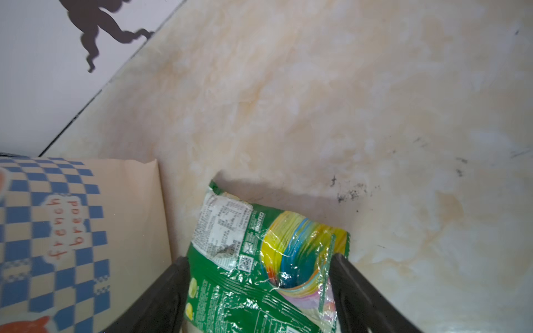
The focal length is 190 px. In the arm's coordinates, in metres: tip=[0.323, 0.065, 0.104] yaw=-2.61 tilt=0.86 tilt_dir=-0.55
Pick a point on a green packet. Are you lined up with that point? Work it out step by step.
Green packet: pixel (259, 253)
Spot straight below the gripper: (296, 249)
Offset right in the picture ≈ -0.031 m
Offset up in the picture ≈ -0.005 m
Picture right, in the arm's axes = (cos(yaw), sin(yaw)) = (cos(-2.61), sin(-2.61)) = (-0.862, -0.507)
Picture up, in the arm's axes = (-sin(yaw), cos(yaw)) = (0.507, -0.862)
Move = offset right · picture right + offset up · picture up = -0.031 · (-0.862, -0.507) + (-0.005) · (0.507, -0.862) = (0.024, 0.020) m
Target = tip + move = (0.323, 0.065) + (0.024, 0.020) = (0.347, 0.085) m
Distance to move = √(0.024² + 0.020²) = 0.031 m
Lined up (within 0.02 m)? 0.031 ≥ 0.02, so no
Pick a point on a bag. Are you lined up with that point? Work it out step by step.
Bag: pixel (86, 249)
Spot straight below the gripper: (296, 249)
Offset right in the picture ≈ -0.160 m
Offset up in the picture ≈ -0.003 m
Picture right, in the arm's axes = (cos(yaw), sin(yaw)) = (cos(-2.61), sin(-2.61)) = (-0.862, -0.507)
Picture up, in the arm's axes = (-sin(yaw), cos(yaw)) = (0.507, -0.862)
Move = offset right · picture right + offset up · picture up = -0.160 · (-0.862, -0.507) + (-0.003) · (0.507, -0.862) = (0.136, 0.084) m
Target = tip + move = (0.323, 0.065) + (0.136, 0.084) = (0.459, 0.149) m
Distance to move = √(0.136² + 0.084²) = 0.160 m
Lined up (within 0.02 m)? 0.160 ≥ 0.02, so no
